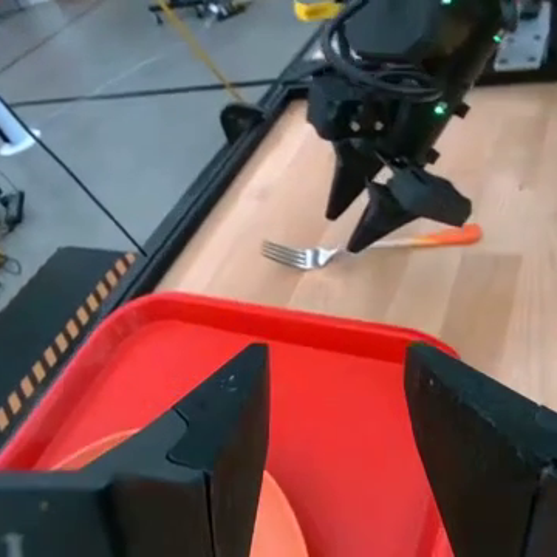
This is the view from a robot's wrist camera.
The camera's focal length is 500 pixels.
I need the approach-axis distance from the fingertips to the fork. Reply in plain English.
390mm more.
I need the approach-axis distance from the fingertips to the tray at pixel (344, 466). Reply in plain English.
190mm more.
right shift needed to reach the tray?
Yes.
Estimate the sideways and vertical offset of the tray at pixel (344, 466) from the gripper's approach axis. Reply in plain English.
Go 26mm right and 185mm down.
